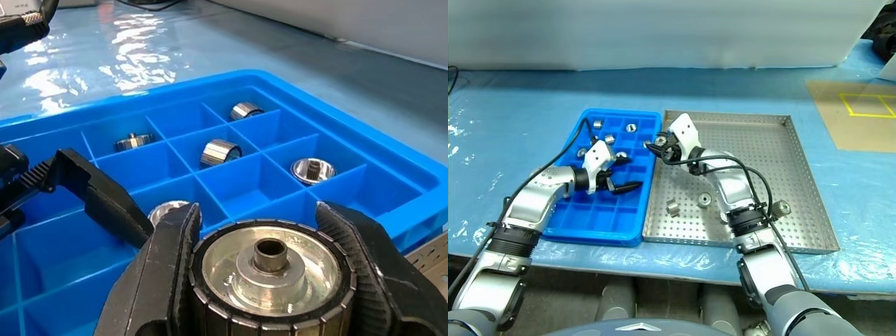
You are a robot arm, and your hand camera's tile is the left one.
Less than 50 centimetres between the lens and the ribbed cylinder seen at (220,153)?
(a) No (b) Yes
(b) Yes
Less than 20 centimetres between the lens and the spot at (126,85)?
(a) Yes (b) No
(b) No
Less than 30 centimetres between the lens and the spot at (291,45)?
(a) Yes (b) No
(b) No
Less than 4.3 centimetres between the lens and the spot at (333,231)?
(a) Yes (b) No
(b) No
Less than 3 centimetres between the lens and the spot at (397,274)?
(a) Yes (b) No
(b) No
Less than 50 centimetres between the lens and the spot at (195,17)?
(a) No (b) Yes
(a) No
